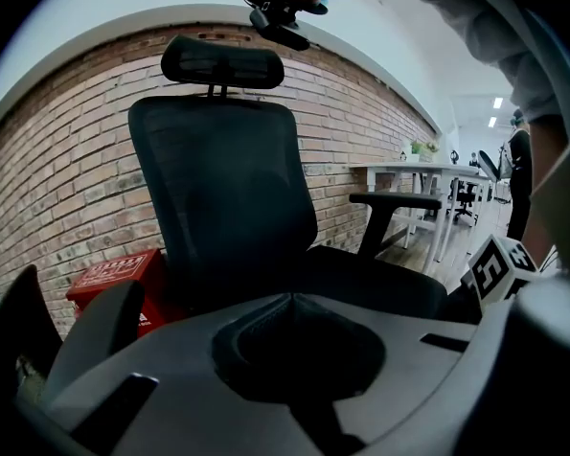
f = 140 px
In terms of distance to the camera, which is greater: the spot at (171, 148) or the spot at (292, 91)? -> spot at (292, 91)
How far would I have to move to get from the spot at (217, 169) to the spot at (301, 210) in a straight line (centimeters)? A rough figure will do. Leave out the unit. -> 27
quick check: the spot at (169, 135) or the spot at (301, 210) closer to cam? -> spot at (169, 135)
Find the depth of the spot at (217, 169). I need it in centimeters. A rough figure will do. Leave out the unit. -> 34
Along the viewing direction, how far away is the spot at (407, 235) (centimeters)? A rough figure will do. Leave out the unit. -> 113
